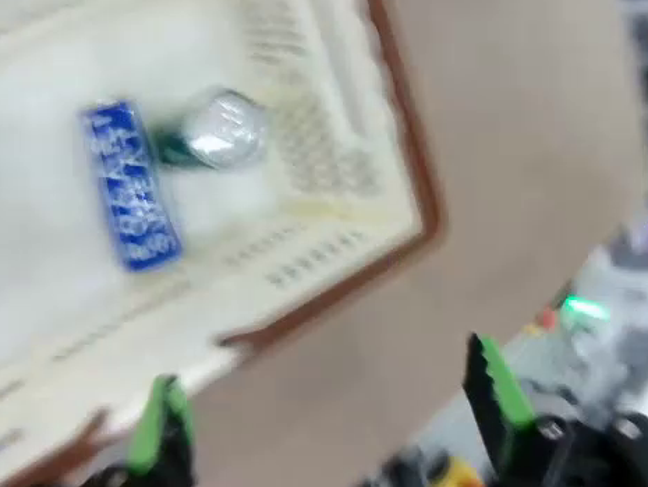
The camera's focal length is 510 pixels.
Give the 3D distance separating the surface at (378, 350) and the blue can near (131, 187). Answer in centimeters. 33.3 centimetres
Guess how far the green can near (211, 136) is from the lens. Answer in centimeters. 29.7 centimetres
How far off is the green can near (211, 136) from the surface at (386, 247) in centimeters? 12.6 centimetres
